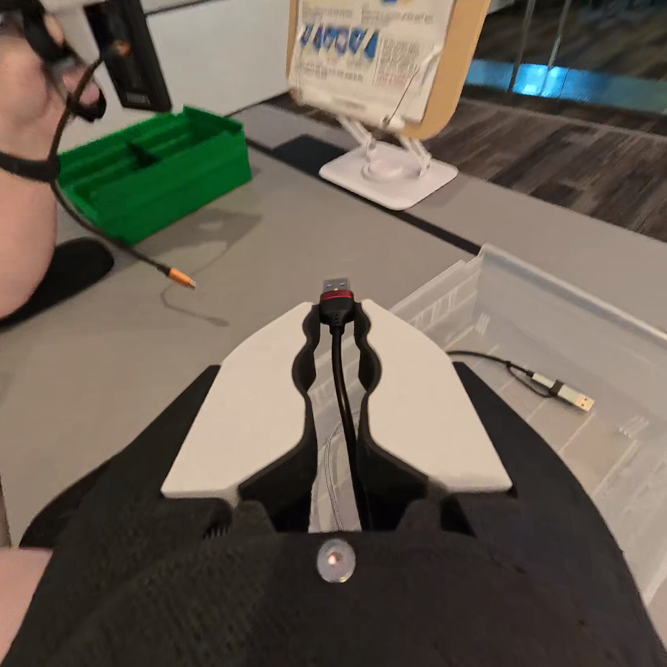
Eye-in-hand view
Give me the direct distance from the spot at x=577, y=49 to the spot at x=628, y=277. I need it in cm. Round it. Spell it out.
four hundred thirty-four centimetres
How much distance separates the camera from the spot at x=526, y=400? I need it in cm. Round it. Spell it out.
thirty-three centimetres
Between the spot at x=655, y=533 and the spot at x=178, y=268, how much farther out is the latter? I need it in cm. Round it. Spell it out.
thirty-four centimetres
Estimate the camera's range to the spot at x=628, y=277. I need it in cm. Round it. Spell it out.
forty centimetres
